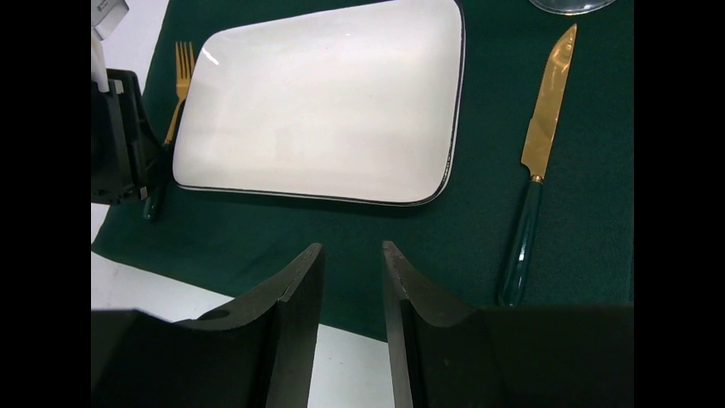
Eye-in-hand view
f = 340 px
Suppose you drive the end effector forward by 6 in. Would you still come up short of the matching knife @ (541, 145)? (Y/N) N
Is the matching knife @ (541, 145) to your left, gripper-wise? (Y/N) N
